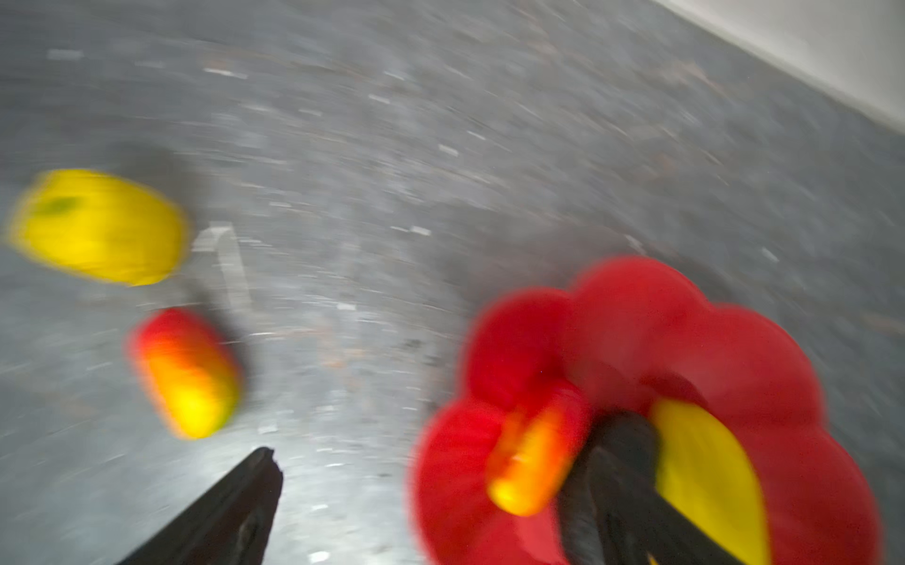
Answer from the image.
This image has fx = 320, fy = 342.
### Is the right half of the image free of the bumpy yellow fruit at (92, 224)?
Yes

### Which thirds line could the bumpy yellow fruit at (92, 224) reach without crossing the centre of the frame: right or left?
Left

